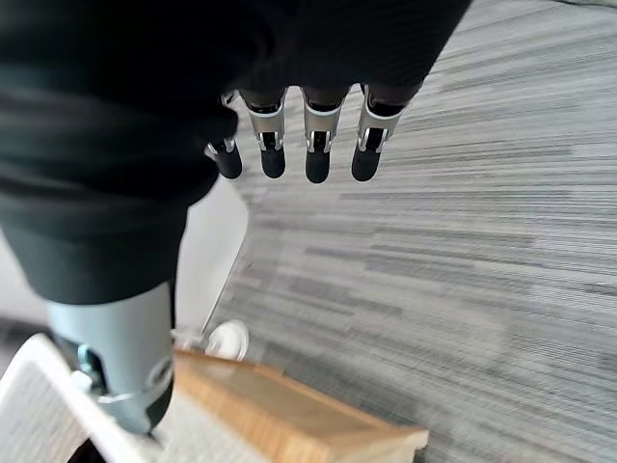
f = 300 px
What's the depth of the spot at pixel (370, 406) in this frame? Roughly is fine. Answer in a sentence.
Answer:
The depth is 61cm.
For this image, determine the depth of the spot at pixel (182, 296). Roughly is fine. Answer in a sentence.
Answer:
The camera is 81cm from the spot at pixel (182, 296).
How far away from the viewer does the spot at pixel (72, 153) sit? Roughly is fine. Tell me briefly.
Answer:
About 4cm.
Please determine how far apart the spot at pixel (111, 413) and the spot at pixel (394, 152) are. Roughly is fine. Tell me briefly.
Answer:
approx 87cm
